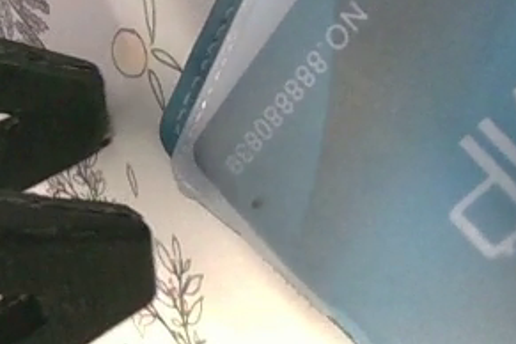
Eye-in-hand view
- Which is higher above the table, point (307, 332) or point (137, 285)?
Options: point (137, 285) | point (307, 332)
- point (137, 285)
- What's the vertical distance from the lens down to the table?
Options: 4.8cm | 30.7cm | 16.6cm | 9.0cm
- 9.0cm
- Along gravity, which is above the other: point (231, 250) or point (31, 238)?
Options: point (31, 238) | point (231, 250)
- point (31, 238)
